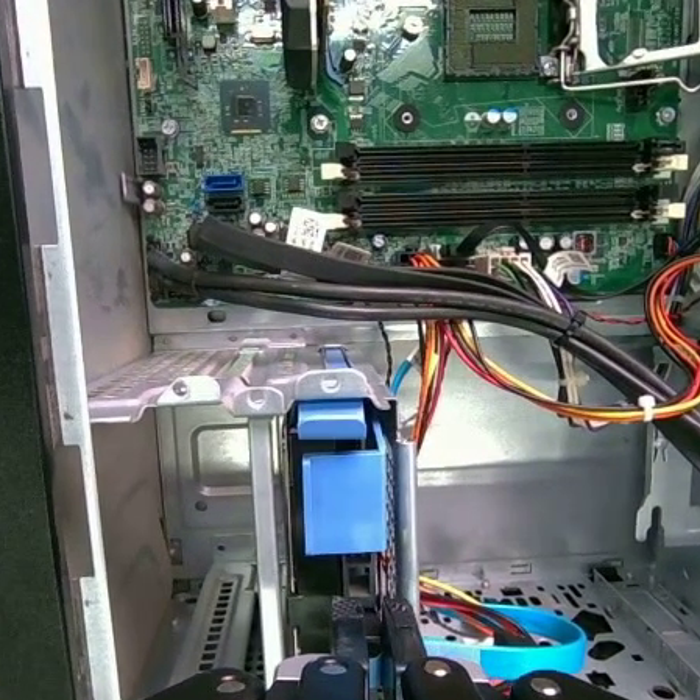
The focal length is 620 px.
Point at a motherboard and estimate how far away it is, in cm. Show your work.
Pixel: (406, 125)
Endpoints: (136, 146), (680, 146)
Span in the image = 680 - 136 = 544 px
Physical span ≈ 23.6 cm
Depth = focal length * physical span / span in the image = 620 * 23.6 / 544 = 26.9 cm
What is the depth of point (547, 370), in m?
0.31
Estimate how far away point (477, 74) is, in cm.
27.0
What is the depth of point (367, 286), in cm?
21.6
